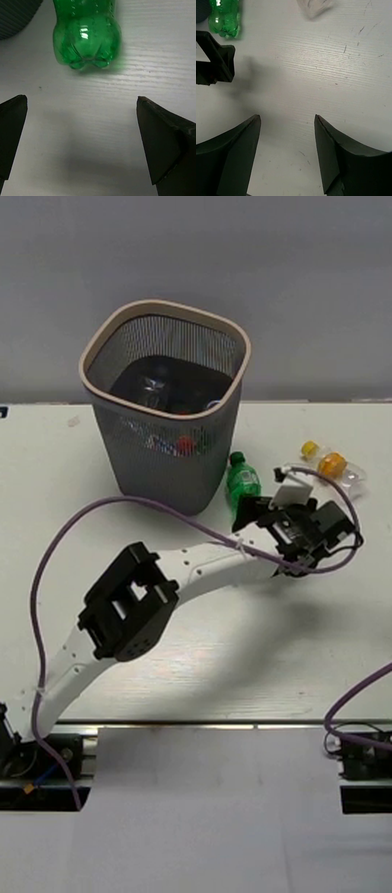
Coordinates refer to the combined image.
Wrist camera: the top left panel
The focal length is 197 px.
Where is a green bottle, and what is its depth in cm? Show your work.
Location: (86, 21)
Endpoints: (55, 13), (114, 12)
Size in pixels = √((114 - 55)² + (13 - 12)²) = 59 px
Actual size ≈ 5.2 cm
Depth = focal length · actual size / size in pixels = 197 · 5.2 / 59 = 17.4 cm
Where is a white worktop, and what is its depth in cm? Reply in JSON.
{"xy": [191, 36], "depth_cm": 18.7}
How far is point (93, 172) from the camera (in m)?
0.192
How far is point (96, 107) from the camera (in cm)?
20.0
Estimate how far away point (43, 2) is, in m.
0.230
